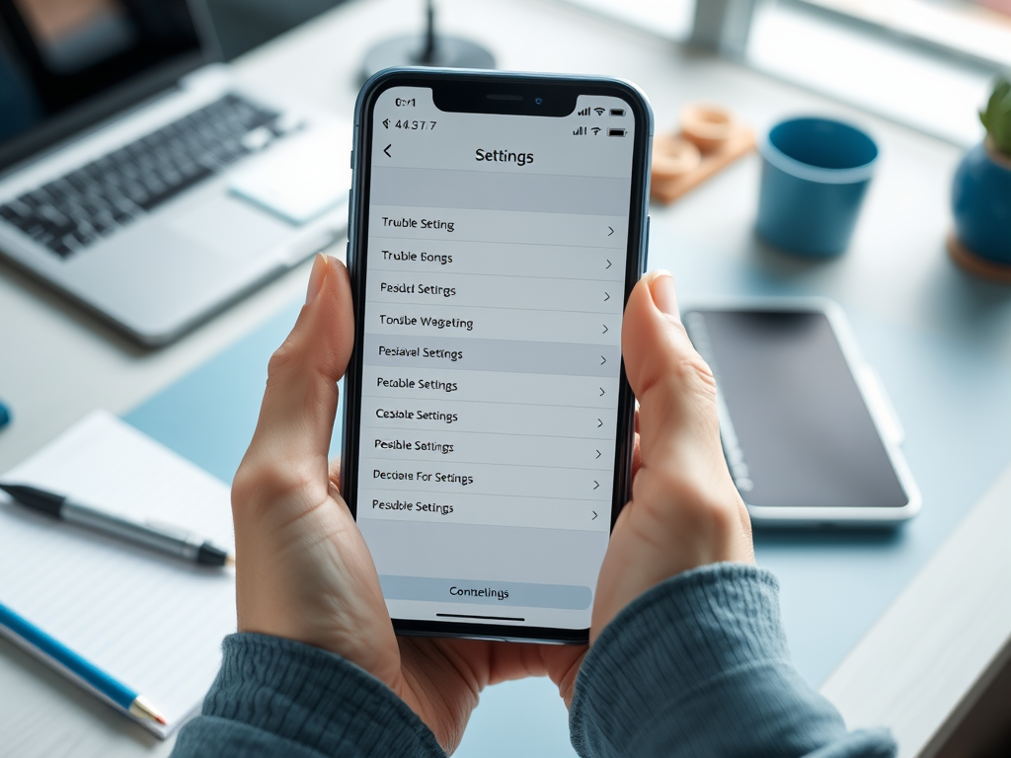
I need to know which of the wooden object at (708, 145) and the tablet is farther from the camera. Answer in a sentence.
Answer:
The wooden object lies farther out.
From this photo, how wide is the blue ceramic mug? No need to be exact. Answer in a sentence.
Answer:
I'd put it at 89 millimetres.
Give me the range from the camera to the blue ceramic mug. No need to be exact. Tell me briefly.
Answer:
879 millimetres, roughly.
